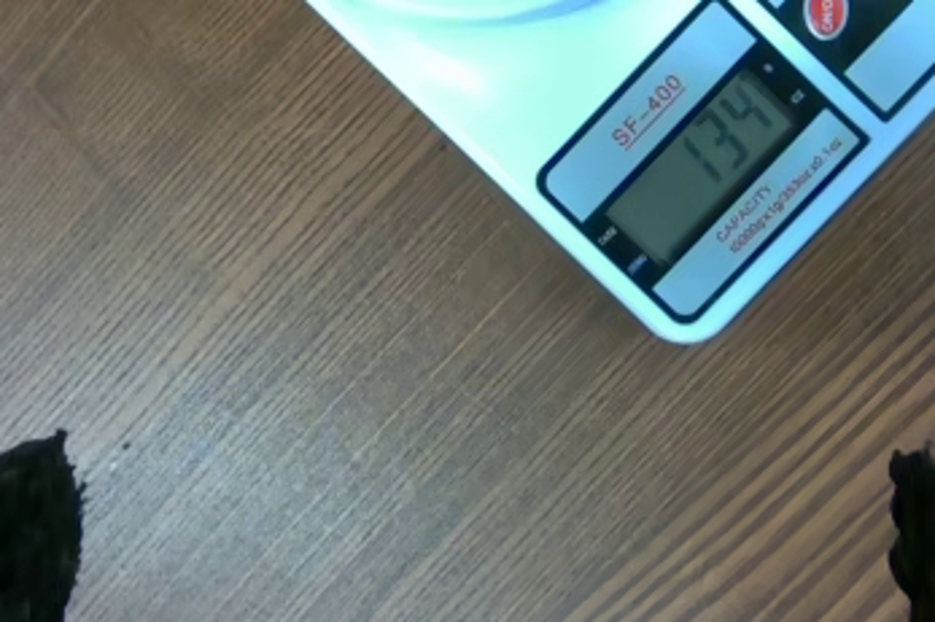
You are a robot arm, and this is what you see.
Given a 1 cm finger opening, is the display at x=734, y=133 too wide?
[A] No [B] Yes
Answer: [B] Yes
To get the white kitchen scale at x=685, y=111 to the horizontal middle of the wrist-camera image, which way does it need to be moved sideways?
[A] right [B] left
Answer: [B] left
